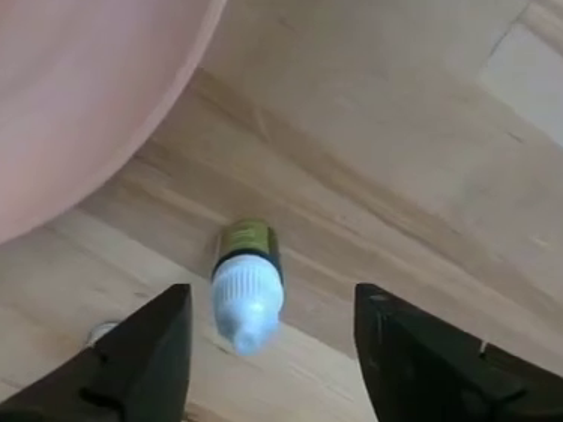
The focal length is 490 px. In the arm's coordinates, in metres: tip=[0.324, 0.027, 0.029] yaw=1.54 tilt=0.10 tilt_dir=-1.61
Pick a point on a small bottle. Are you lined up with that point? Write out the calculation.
Small bottle: pixel (248, 280)
Going straight down, the gripper lands at: (278, 301)
Offset right in the picture ~ -0.006 m
Offset up in the picture ~ 0.004 m
Picture right, in the arm's axes = (cos(yaw), sin(yaw)) = (cos(1.54), sin(1.54)) = (0.031, 1.000)
Picture up, in the arm's axes = (-sin(yaw), cos(yaw)) = (-1.000, 0.031)
Move = offset right * picture right + offset up * picture up = -0.006 * (0.031, 1.000) + 0.004 * (-1.000, 0.031) = (-0.004, -0.006) m
New position = tip + move = (0.324, 0.027) + (-0.004, -0.006) = (0.320, 0.021) m
Distance to move = sqrt((-0.004)**2 + (-0.006)**2) = 0.007 m
Lined up (within 0.02 m)? 0.007 < 0.02, so yes
